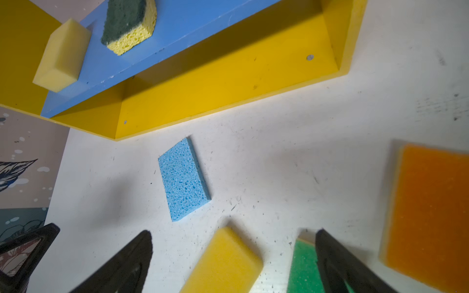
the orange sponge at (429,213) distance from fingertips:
0.19 m.
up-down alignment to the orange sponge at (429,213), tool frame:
Down by 0.03 m.
